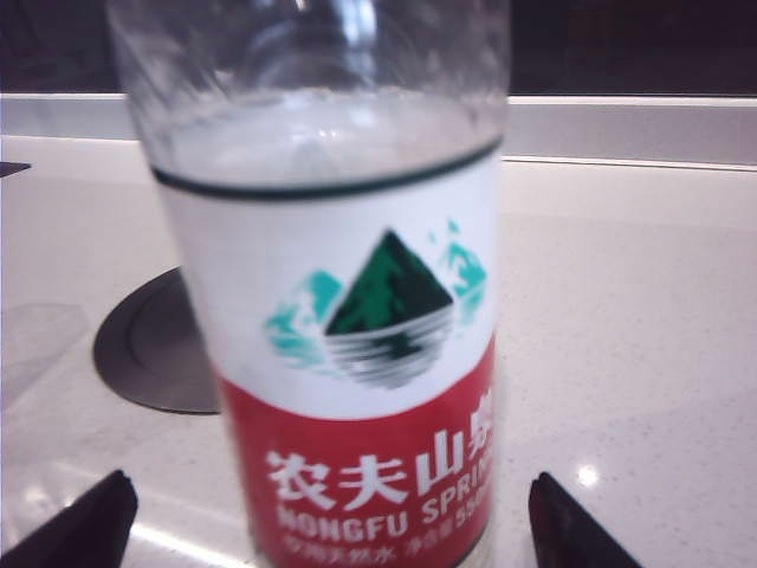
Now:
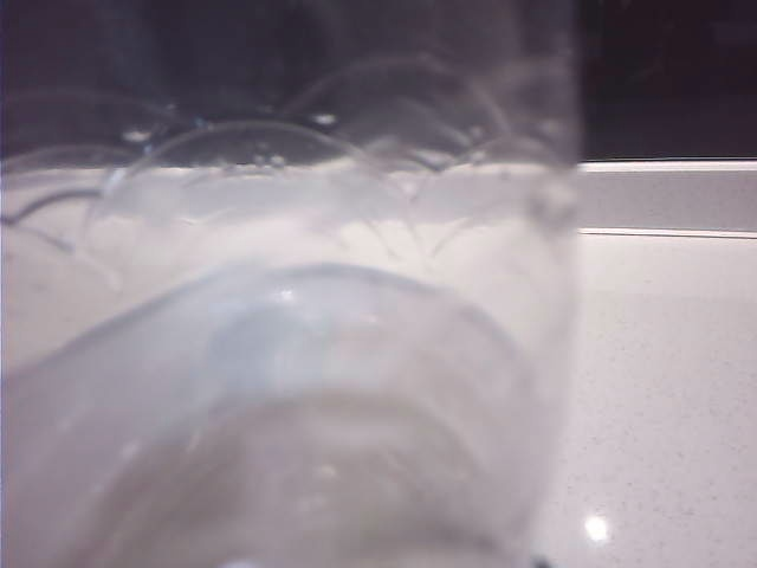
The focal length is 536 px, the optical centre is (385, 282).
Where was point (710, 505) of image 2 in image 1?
[660, 355]
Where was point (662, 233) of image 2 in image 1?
[655, 165]
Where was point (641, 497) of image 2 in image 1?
[605, 348]
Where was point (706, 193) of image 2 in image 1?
[697, 127]
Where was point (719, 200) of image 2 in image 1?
[709, 134]
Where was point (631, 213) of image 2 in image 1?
[627, 145]
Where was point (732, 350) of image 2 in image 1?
[700, 254]
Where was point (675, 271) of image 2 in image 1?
[662, 195]
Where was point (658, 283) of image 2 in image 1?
[644, 204]
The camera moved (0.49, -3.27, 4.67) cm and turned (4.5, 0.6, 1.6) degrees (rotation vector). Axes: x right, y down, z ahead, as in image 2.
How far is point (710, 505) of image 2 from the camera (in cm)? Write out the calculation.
In image 1: (660, 355)
Lens distortion: small
Corrected for the turn = (660, 355) rotated by (-4.5, -0.6, -1.6) degrees = (659, 390)
Shift in y = 390 - 505 = -115 px
Pixels from centre = 390 - 282 = 108 px
Depth = (focal length * move down - pixels from centre * move ahead) / shift = (536 * (-3.27) - 108 * 4.67) / (-115) = (-1752.72 - 504.36) / (-115) = -2257.08 / (-115) = 19.6 cm
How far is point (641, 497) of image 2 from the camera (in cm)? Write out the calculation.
In image 1: (605, 348)
Lens distortion: small
Corrected for the turn = (605, 348) rotated by (-4.5, -0.6, -1.6) degrees = (604, 385)
Shift in y = 385 - 497 = -112 px
Pixels from centre = 385 - 282 = 103 px
Depth = (focal length * move down - pixels from centre * move ahead) / shift = (536 * (-3.27) - 103 * 4.67) / (-112) = (-1752.72 - 481.01) / (-112) = -2233.73 / (-112) = 19.9 cm
